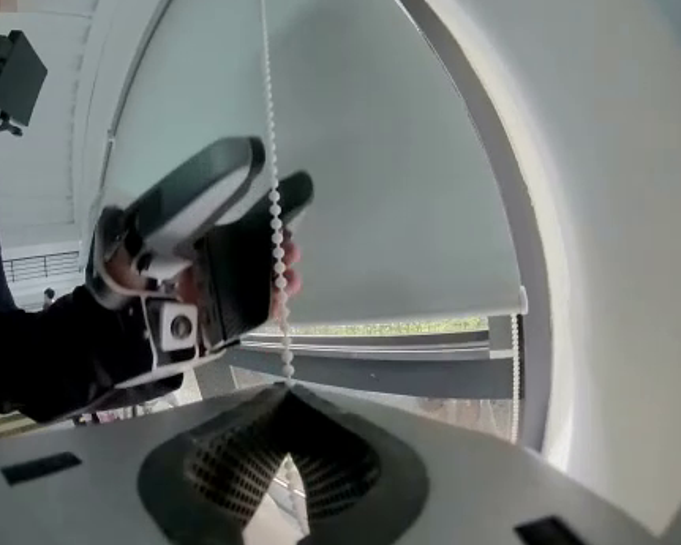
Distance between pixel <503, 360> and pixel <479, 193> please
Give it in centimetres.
21 cm

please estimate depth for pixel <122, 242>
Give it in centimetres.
11 cm

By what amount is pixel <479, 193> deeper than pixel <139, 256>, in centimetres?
13 cm

